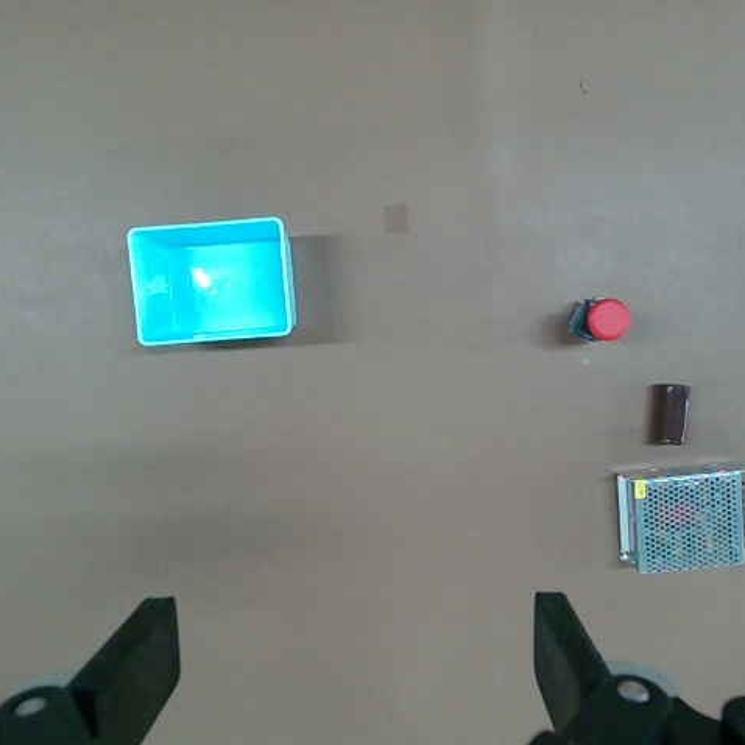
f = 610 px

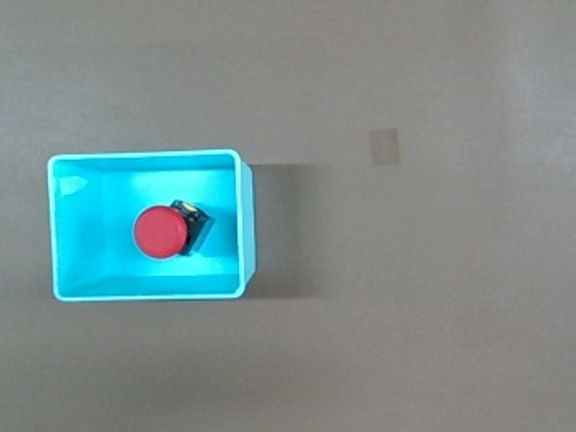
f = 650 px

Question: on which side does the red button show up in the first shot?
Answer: right

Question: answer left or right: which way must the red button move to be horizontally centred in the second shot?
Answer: right

